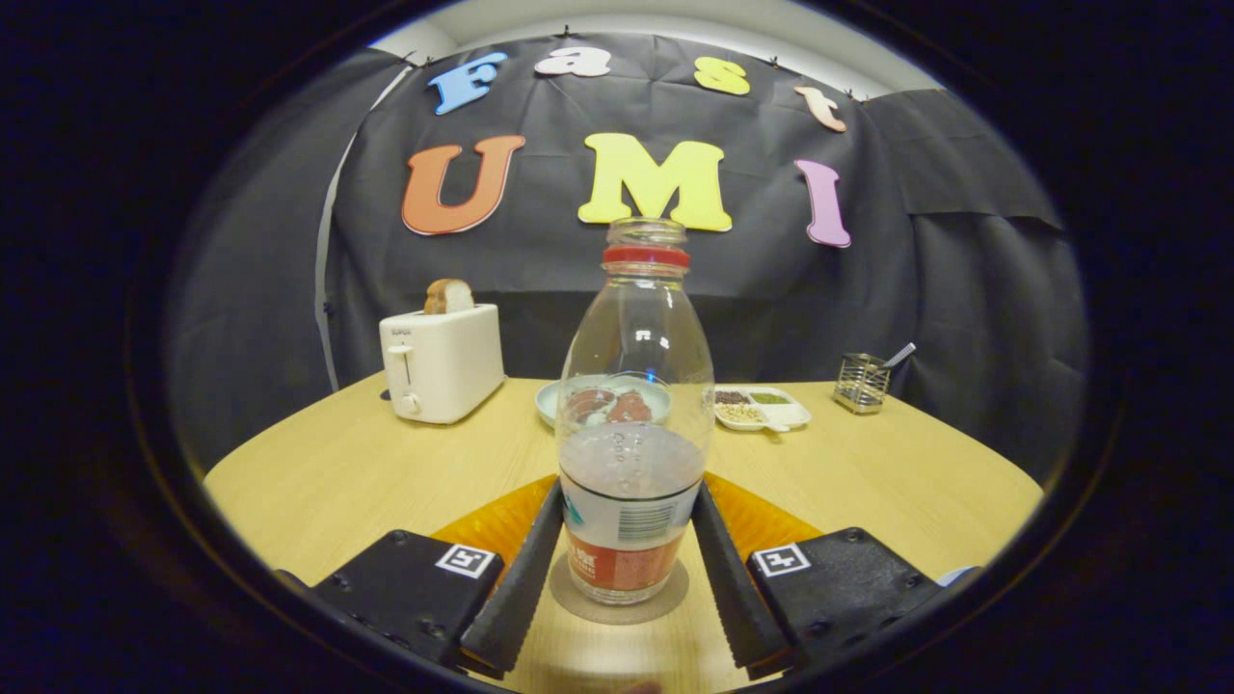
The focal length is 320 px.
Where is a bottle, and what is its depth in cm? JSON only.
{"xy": [636, 398], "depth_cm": 10.2}
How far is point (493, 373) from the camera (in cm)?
51.3
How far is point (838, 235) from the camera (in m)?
0.645
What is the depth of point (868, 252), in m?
0.660
